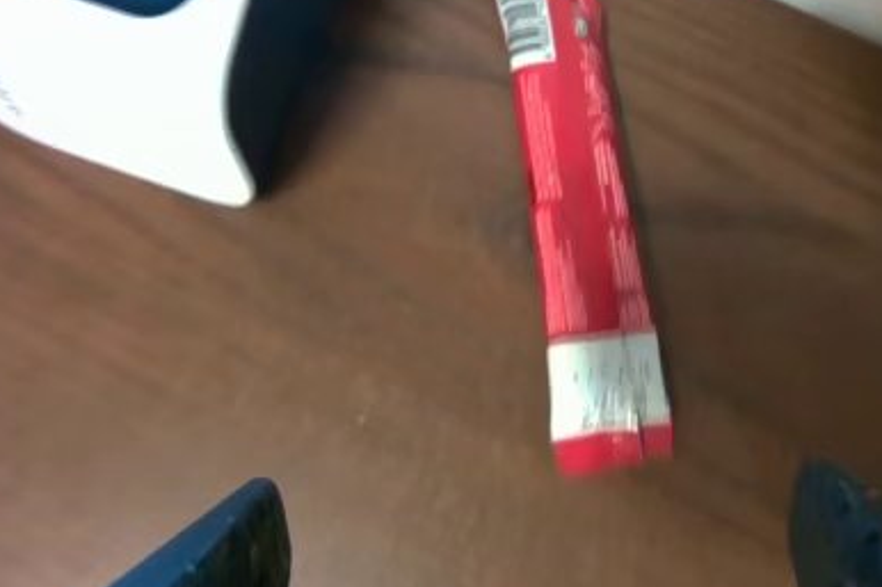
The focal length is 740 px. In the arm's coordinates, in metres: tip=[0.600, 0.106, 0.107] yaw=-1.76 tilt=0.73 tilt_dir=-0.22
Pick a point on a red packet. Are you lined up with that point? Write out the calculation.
Red packet: at (606, 378)
Where the gripper would land if lowered vertically: (510, 515)
Offset right in the image ≈ 0.026 m
Offset up in the image ≈ 0.035 m
Image right, in the arm's axes = (cos(yaw), sin(yaw)) = (cos(-1.76), sin(-1.76)) = (-0.188, -0.982)
Image up, in the arm's axes = (-sin(yaw), cos(yaw)) = (0.982, -0.188)
Move = offset right × image right + offset up × image up = 0.026 × (-0.188, -0.982) + 0.035 × (0.982, -0.188) = (0.029, -0.032) m
New position = tip + move = (0.600, 0.106) + (0.029, -0.032) = (0.629, 0.074) m
Length of the move = √(0.029² + (-0.032)²) = 0.043 m
Lined up (within 0.02 m)? 0.043 ≥ 0.02, so no
